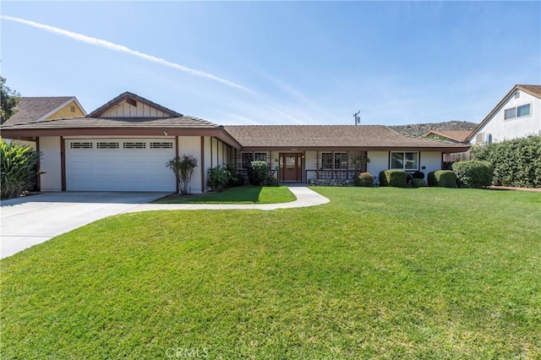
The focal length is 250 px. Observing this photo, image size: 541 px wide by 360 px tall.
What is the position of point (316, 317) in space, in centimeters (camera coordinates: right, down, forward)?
(47, 140, 260)

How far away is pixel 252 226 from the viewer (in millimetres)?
4996

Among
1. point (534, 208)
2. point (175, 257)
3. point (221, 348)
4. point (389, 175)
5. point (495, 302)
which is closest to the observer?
point (221, 348)

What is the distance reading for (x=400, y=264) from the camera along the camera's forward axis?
360 cm

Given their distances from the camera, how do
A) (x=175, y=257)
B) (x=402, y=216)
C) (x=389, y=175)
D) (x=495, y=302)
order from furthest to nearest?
(x=389, y=175) → (x=402, y=216) → (x=175, y=257) → (x=495, y=302)

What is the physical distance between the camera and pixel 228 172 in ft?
44.4

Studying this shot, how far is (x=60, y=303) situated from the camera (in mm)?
2721

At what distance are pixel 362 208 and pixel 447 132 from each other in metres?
32.6

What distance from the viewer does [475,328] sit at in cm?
245

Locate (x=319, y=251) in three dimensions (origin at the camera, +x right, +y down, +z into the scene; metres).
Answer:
(0.76, 1.11, 3.96)

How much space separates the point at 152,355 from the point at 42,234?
4069mm

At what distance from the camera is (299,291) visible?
3.01 metres

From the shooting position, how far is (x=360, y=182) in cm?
1614

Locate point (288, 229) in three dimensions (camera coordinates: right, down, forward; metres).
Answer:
(0.35, 0.95, 4.88)

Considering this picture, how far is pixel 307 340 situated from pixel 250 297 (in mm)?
813

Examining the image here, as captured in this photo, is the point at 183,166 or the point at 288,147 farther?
the point at 288,147

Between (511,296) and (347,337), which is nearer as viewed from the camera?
(347,337)

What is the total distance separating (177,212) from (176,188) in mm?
5319

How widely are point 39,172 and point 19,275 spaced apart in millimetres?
10310

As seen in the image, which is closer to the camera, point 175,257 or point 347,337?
point 347,337

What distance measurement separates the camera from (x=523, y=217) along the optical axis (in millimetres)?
6234

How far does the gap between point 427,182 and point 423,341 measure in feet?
55.6

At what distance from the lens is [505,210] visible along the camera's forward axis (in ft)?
23.3
